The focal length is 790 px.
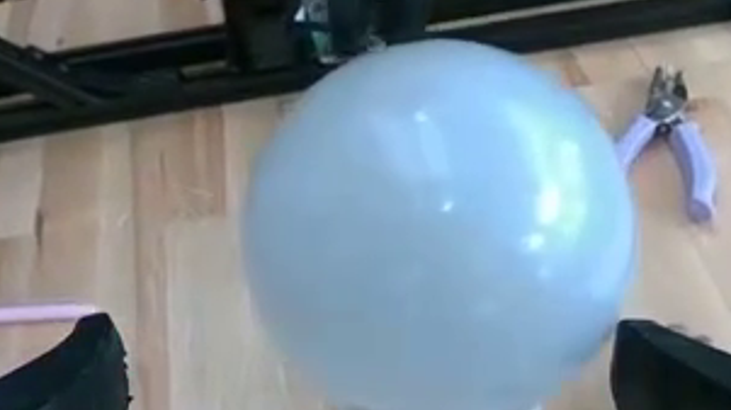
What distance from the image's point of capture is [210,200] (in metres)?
0.464

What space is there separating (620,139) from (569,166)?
41.4 centimetres

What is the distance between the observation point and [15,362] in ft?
1.293

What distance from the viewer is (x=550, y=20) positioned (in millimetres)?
538

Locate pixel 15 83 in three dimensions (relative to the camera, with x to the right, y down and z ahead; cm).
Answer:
(-22.3, -7.7, 48.6)

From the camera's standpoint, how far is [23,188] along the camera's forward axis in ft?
1.549

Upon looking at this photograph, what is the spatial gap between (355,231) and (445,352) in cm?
1.7

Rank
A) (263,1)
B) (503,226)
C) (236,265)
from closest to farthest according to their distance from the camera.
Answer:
(503,226) → (236,265) → (263,1)

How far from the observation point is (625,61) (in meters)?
0.526

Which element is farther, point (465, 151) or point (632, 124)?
point (632, 124)

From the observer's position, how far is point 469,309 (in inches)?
3.40

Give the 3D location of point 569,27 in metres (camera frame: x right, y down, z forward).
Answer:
(0.132, -0.116, 0.534)

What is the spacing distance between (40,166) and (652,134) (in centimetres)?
37.2

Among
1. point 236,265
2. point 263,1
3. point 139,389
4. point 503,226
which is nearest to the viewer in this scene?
point 503,226

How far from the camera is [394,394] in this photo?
0.301 feet

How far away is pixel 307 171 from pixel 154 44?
0.473 metres

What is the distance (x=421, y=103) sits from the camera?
0.088 metres

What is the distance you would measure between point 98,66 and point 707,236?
0.388 m

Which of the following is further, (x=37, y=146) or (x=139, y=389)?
(x=37, y=146)

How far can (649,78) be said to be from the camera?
515mm

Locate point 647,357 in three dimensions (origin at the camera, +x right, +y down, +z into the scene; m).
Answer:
(0.034, 0.019, 0.100)

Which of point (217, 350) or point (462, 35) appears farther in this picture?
point (462, 35)
